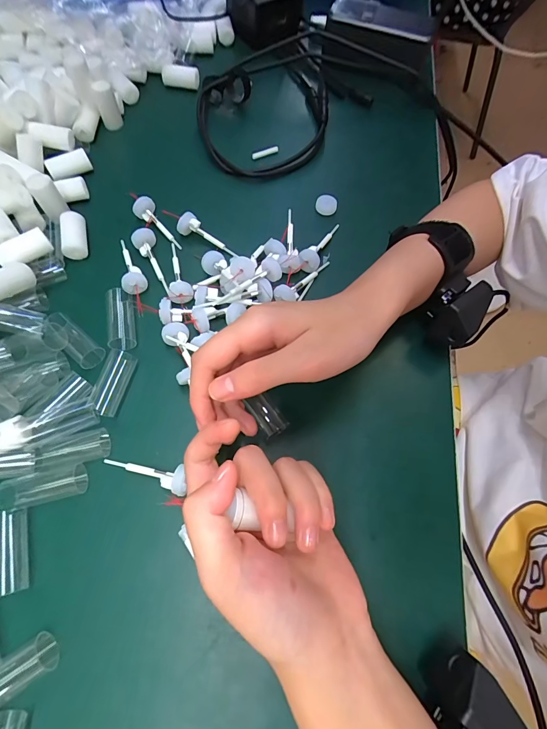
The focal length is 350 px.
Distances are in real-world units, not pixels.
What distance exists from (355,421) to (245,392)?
0.400ft

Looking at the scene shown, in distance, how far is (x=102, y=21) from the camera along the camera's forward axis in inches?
16.19

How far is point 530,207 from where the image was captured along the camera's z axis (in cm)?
26.9

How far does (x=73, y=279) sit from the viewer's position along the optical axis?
12.27 inches

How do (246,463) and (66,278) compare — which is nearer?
(246,463)

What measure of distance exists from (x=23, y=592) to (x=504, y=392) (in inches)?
19.81

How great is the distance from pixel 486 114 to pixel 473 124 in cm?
64.2

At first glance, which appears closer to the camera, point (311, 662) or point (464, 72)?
point (311, 662)

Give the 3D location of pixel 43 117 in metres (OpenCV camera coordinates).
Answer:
(-0.225, -0.242, 0.344)

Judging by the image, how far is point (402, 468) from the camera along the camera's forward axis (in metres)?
0.263

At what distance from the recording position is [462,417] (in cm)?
43.5

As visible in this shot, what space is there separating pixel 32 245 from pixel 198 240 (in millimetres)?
135

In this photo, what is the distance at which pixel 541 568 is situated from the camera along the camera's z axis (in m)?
0.277

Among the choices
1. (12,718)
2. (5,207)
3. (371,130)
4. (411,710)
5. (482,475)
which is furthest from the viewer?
(371,130)

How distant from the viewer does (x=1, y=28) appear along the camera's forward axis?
41.3 centimetres

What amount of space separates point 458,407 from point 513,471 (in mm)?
100

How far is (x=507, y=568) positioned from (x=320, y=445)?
0.210 m

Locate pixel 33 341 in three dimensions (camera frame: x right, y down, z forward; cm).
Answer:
(-19.1, -1.8, 27.8)

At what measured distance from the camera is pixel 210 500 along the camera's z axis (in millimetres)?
158

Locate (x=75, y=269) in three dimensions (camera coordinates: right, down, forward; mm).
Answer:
(-179, -85, 316)

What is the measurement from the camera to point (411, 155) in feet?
1.335

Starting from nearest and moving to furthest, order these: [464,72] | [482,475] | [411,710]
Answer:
[411,710] → [482,475] → [464,72]

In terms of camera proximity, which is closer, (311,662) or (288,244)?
(311,662)
